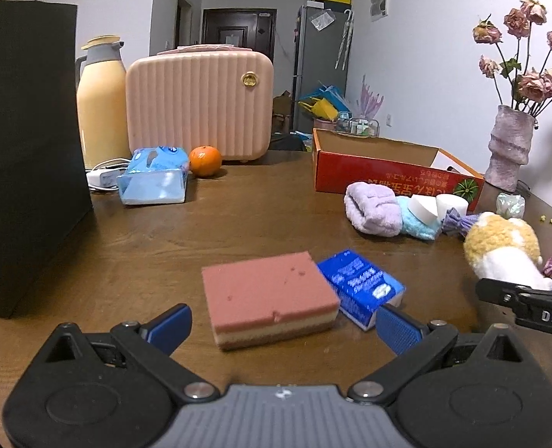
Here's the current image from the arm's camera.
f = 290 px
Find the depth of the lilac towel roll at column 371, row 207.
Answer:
Around 13.3 inches.
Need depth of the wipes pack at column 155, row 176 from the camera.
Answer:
Around 15.4 inches.
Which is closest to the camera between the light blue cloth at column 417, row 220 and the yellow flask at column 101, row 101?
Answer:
The light blue cloth.
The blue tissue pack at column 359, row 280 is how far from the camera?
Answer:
Around 9.6 inches.
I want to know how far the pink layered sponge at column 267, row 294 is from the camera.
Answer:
Around 8.5 inches.
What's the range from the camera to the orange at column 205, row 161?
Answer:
Around 19.7 inches.
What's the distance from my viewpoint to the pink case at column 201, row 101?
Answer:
Around 20.3 inches.
